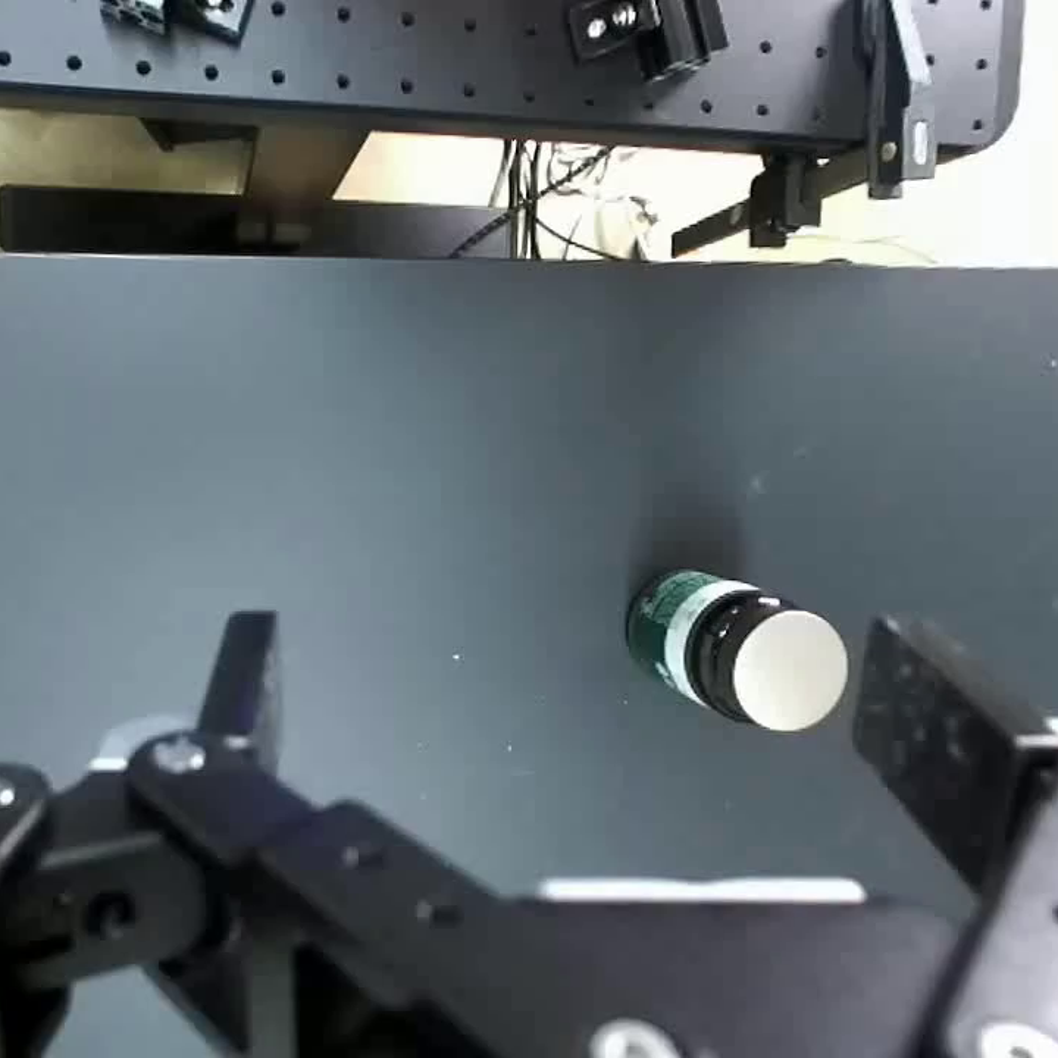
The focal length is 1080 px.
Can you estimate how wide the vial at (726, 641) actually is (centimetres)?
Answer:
6 cm wide.
